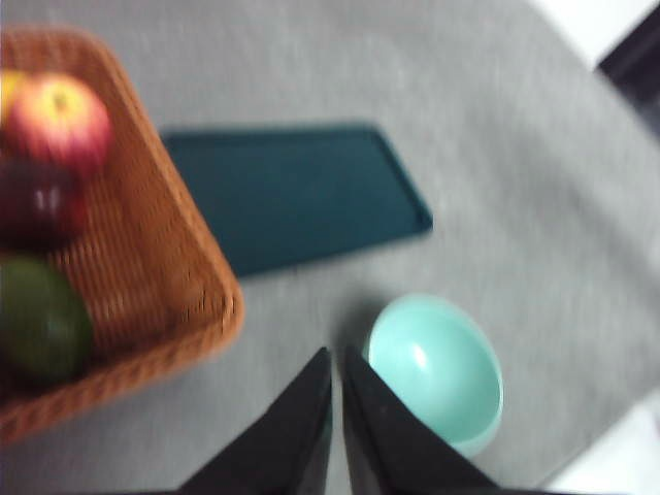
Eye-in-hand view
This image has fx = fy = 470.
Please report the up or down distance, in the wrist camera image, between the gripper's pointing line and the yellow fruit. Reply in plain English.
Moving 7 cm up aligns it.
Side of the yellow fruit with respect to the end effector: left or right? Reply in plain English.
From what I can see, left.
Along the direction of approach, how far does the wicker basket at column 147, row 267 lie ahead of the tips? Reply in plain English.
Approx. 23 cm.
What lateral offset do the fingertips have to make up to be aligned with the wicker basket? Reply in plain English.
Roughly 15 cm to the left for the wicker basket.
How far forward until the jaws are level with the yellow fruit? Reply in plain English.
That'd be 27 cm.
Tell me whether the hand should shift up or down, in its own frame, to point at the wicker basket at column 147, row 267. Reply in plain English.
In the tool frame, the vertical direction toward the wicker basket at column 147, row 267 is down.
